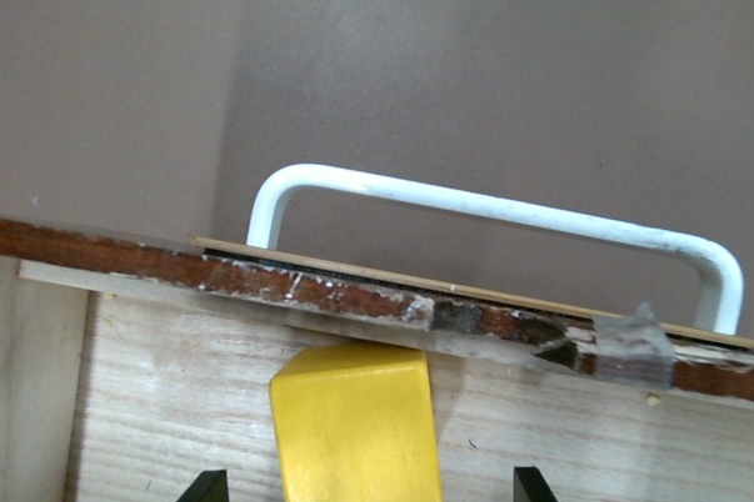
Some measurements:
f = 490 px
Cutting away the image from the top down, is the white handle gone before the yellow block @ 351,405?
yes

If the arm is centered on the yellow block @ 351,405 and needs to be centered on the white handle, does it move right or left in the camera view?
right

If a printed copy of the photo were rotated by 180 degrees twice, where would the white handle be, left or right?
right

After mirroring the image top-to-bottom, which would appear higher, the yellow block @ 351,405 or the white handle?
the yellow block

